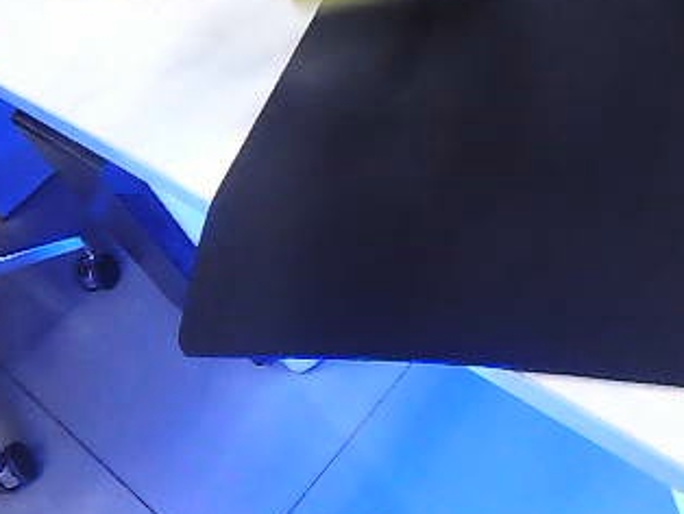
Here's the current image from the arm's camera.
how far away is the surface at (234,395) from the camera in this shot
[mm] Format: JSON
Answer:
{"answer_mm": 1471}
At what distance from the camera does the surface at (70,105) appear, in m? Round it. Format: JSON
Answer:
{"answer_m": 0.66}
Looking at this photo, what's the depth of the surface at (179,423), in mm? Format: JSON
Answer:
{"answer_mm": 1477}
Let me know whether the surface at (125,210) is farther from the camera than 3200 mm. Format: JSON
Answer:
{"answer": false}
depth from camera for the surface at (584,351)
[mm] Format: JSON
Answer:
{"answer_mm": 390}
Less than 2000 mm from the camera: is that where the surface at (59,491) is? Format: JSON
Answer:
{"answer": true}
